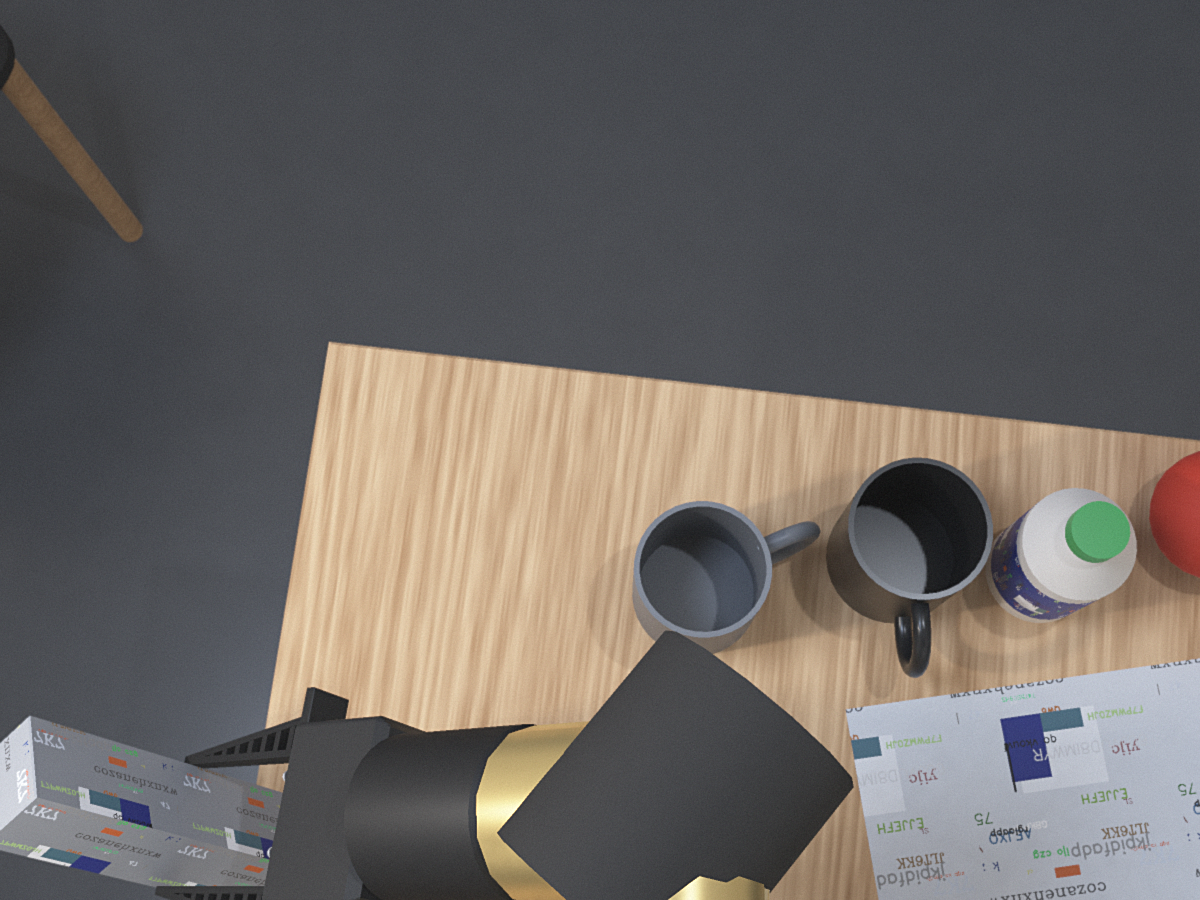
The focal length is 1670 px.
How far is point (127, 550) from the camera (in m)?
1.867
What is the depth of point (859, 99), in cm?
198.6
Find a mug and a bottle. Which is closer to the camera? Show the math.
Mug: pixel (909, 549), depth: about 98.1 cm
Bottle: pixel (1061, 556), depth: about 87.2 cm
Compare the depths: 87.2 < 98.1
Closer: bottle
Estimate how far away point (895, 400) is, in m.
1.900
